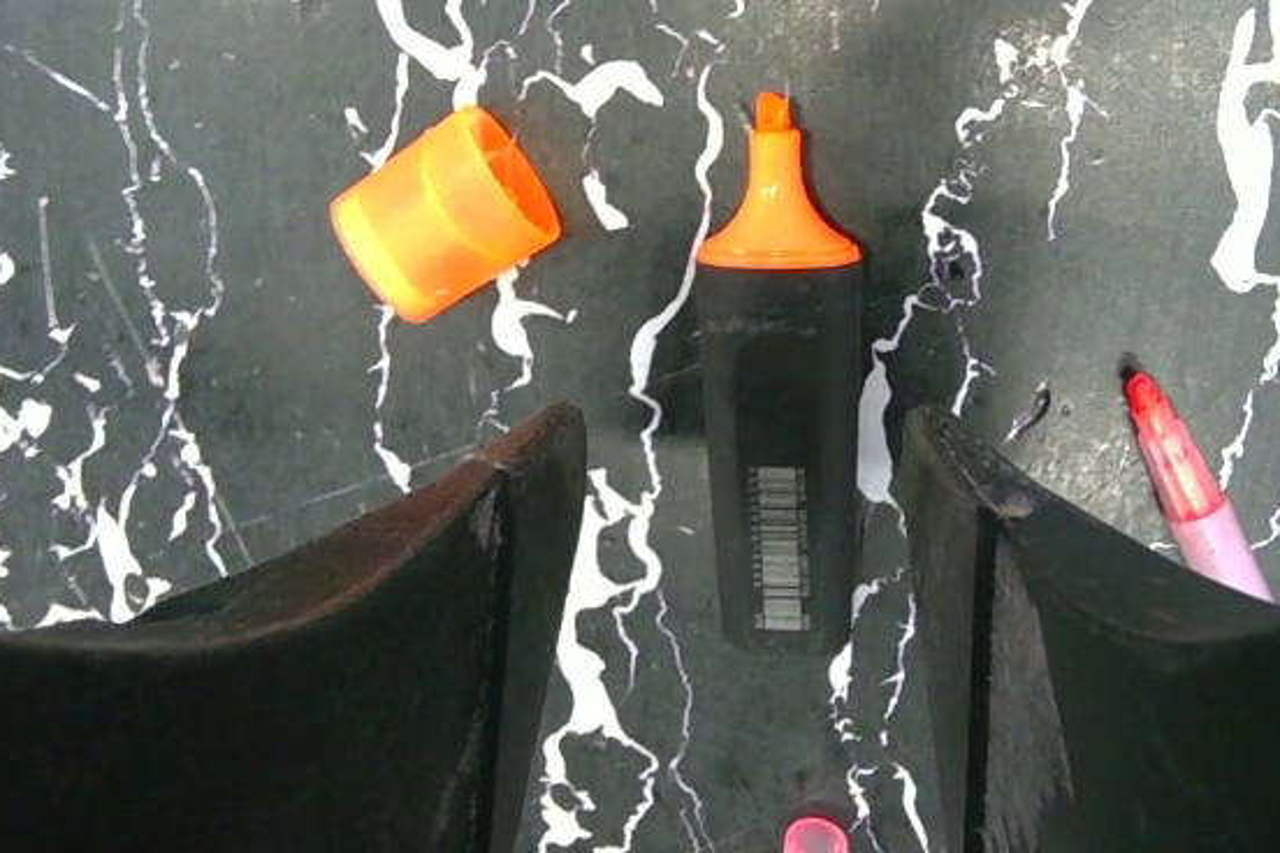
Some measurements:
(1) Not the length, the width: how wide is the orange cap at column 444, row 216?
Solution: Approximately 3 centimeters.
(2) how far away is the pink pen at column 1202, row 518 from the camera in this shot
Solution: Approximately 17 centimeters.
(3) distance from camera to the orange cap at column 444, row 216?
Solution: Approximately 17 centimeters.
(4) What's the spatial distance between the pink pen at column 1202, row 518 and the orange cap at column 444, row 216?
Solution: Approximately 14 centimeters.
